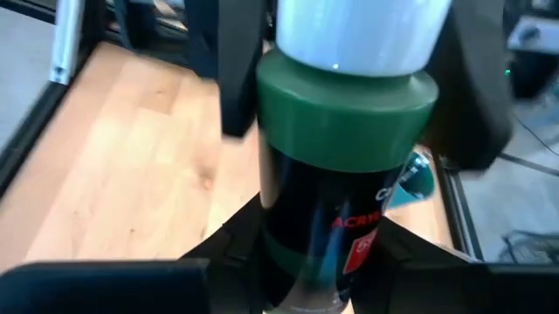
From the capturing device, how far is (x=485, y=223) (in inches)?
74.92

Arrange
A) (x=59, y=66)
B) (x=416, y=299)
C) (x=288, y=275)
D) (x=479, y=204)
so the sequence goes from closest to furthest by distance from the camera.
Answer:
(x=416, y=299), (x=288, y=275), (x=59, y=66), (x=479, y=204)

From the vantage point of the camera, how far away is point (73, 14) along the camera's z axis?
39.7cm

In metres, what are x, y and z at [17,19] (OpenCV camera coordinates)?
(-0.403, -0.209, 0.436)

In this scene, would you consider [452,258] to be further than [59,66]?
No

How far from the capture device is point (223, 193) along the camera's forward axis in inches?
17.01

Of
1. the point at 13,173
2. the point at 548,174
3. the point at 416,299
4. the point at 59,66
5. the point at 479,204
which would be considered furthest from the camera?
the point at 548,174

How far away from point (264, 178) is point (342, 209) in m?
0.020

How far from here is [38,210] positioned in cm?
33.7

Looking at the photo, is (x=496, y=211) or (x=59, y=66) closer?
(x=59, y=66)

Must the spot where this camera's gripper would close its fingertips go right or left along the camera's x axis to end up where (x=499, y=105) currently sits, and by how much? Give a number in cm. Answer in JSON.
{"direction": "right", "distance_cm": 3.4}

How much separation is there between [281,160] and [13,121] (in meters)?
0.468

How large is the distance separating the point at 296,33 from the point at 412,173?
0.456 metres

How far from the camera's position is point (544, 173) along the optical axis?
2496 mm

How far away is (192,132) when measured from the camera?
45.9cm

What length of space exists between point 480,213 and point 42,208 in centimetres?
233.9

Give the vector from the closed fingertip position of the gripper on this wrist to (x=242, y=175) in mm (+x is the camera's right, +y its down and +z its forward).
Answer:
(-68, 15, 348)

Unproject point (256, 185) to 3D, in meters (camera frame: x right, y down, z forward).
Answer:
(-0.035, 0.049, 0.459)

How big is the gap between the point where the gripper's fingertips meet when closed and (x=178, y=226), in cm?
32.4

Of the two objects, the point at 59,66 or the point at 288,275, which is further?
the point at 59,66

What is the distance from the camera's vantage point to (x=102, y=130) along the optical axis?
0.407m

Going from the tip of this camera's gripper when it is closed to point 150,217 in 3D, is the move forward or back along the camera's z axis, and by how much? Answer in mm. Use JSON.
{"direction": "forward", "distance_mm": 270}

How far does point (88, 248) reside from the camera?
0.338 m

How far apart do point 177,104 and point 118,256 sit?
24.7 centimetres

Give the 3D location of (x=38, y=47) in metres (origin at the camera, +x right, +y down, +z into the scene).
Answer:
(-0.362, -0.163, 0.426)

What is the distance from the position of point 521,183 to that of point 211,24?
2.978 meters

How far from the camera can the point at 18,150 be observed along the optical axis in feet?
1.169
